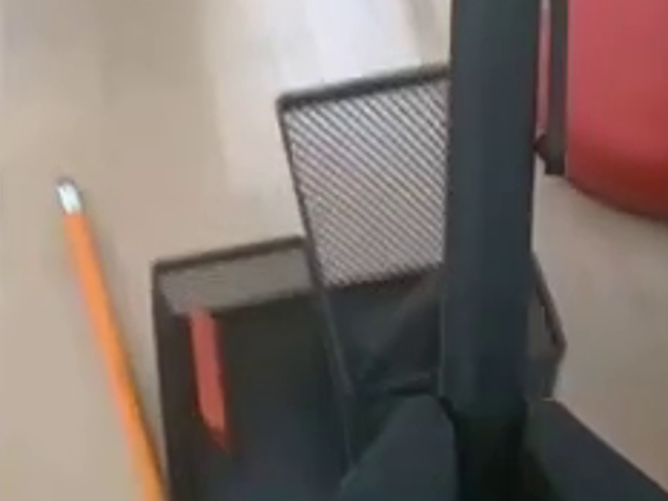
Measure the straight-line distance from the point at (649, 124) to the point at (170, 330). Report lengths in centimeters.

Roughly 19.4 centimeters.

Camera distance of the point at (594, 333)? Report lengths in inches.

12.8 inches or so.

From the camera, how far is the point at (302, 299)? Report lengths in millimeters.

Its depth is about 332 millimeters.

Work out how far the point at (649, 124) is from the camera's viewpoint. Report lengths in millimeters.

That's 350 millimeters.

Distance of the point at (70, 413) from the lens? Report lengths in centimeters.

About 32.3 centimeters from the camera.

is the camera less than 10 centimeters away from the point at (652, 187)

no

